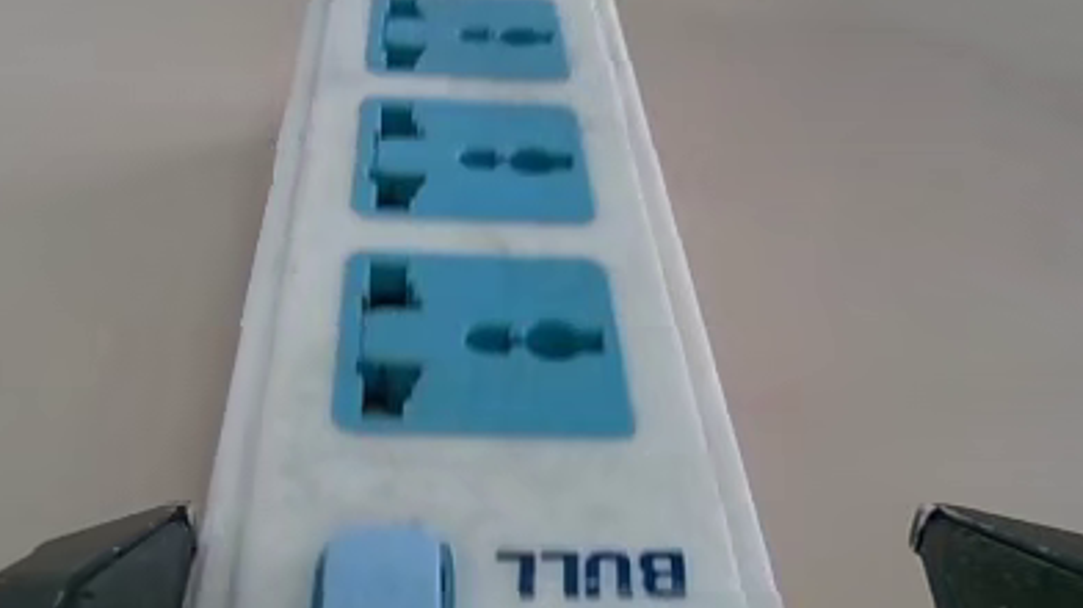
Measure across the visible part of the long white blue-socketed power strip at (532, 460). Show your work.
Actual size ~ 5.7 cm
Edge pixels: (200, 553), (724, 408)
Apparent size = sqrt((724 - 200)**2 + (553 - 408)**2) = 544 px
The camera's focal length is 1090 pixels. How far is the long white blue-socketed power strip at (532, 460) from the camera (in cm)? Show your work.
Distance from the camera = focal length * actual size / apparent size = 1090 * 5.7 / 544 = 11.4 cm
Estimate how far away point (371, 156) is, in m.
0.15
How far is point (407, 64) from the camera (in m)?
0.18
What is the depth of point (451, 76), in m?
0.17
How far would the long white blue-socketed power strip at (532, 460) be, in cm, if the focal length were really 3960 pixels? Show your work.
Distance from the camera = focal length * actual size / apparent size = 3960 * 5.7 / 544 = 41.5 cm
